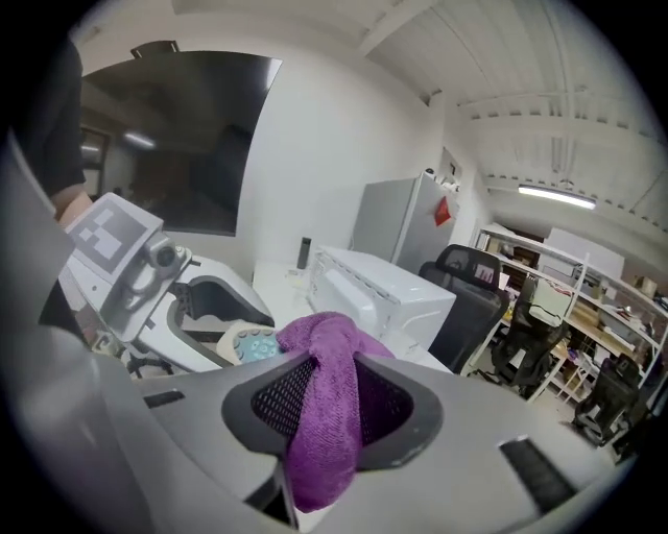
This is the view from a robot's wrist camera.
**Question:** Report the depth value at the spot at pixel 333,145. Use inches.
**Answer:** 37.6 inches.

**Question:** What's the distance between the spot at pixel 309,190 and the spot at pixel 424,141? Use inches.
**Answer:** 52.2 inches.

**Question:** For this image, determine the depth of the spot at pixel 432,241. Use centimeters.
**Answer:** 90.4 centimeters.

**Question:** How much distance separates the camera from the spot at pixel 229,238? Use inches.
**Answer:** 35.2 inches.

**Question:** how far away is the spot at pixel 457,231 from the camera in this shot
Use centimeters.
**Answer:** 188.3 centimeters.

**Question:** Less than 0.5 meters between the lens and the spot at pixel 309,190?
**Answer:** Nope.

